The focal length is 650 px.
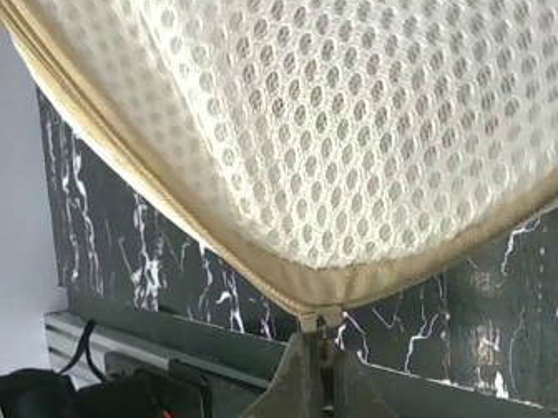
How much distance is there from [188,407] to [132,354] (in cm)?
11.1

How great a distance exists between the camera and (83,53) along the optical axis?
0.143 meters

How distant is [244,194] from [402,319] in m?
0.232

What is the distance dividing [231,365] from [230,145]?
0.390 meters

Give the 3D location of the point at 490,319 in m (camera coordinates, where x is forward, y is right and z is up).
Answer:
(0.303, 0.102, -0.053)

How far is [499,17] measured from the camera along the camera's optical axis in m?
0.136

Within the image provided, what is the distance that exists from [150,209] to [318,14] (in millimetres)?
463

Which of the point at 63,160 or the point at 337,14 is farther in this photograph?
the point at 63,160

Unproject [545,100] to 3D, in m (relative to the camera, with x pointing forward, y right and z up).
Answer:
(0.133, 0.055, 0.022)

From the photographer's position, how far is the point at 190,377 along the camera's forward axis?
0.546 m

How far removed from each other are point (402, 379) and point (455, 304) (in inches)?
2.53

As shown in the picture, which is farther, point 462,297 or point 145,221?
point 145,221

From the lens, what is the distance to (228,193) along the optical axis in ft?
0.464

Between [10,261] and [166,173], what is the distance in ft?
2.446

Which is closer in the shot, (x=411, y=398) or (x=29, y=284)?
(x=411, y=398)

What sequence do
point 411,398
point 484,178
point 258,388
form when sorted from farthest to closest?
point 258,388, point 411,398, point 484,178

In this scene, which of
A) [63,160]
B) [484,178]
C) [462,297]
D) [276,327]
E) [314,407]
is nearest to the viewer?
[314,407]

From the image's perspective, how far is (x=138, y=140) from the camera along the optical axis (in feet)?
0.466

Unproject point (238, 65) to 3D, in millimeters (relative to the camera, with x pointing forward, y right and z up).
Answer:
(143, -8, 30)

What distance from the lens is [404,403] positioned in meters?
0.359

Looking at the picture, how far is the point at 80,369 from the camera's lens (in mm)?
738

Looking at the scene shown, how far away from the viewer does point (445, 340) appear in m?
0.326

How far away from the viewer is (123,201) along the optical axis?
24.64 inches
